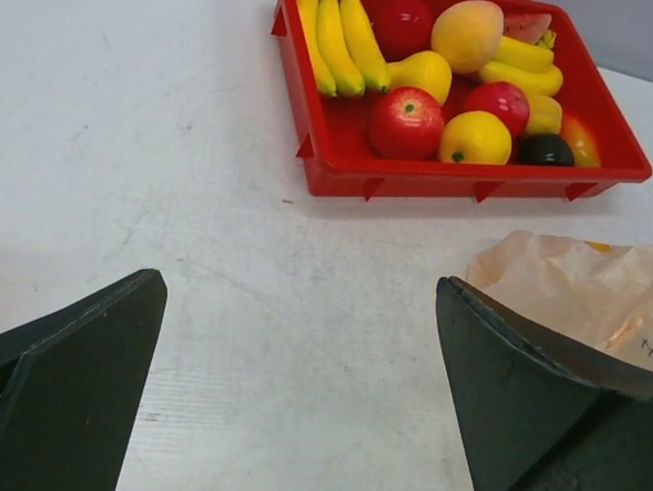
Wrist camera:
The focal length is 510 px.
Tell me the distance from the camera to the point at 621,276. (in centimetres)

37.6

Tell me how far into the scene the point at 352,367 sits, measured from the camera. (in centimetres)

45.2

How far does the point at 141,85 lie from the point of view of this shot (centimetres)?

50.5

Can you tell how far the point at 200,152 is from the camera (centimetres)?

49.4

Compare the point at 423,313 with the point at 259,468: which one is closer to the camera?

point at 259,468

